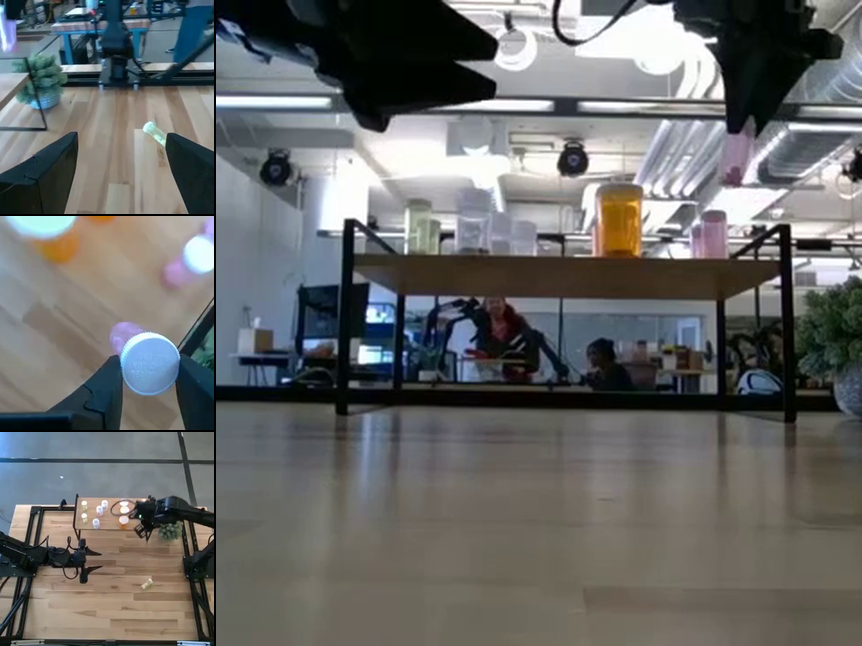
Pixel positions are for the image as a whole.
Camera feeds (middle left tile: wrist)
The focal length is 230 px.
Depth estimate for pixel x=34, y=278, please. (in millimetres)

approximately 354 millimeters

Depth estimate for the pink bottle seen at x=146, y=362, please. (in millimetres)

approximately 95 millimeters

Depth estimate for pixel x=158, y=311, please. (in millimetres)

approximately 219 millimeters

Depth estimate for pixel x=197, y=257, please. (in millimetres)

approximately 160 millimeters

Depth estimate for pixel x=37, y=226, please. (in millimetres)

approximately 145 millimeters

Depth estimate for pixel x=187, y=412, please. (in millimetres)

approximately 81 millimeters

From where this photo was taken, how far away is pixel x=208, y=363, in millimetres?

approximately 260 millimeters

